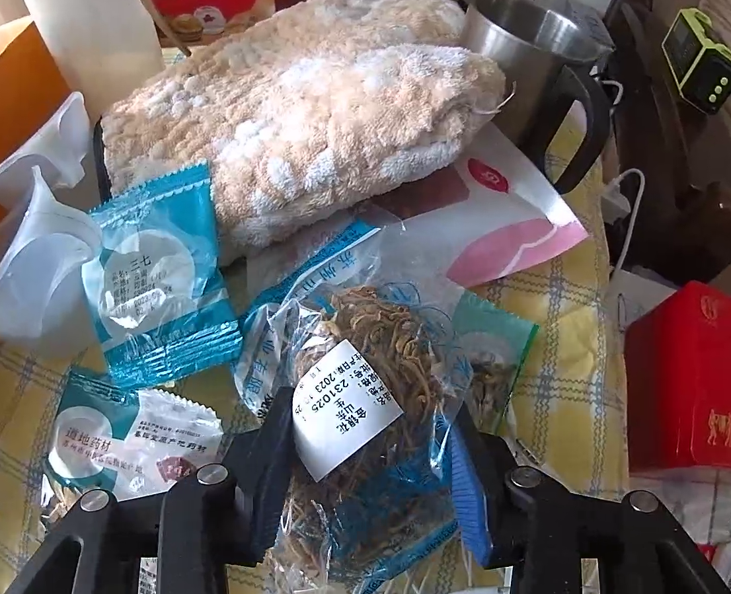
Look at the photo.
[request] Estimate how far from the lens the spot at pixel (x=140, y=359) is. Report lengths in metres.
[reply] 0.126
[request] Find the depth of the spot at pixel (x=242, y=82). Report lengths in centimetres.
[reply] 16.9
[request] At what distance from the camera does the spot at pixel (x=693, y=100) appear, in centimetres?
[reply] 30.5
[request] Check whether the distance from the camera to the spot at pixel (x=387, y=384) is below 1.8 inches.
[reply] no
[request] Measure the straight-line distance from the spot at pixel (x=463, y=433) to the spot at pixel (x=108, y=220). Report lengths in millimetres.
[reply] 139
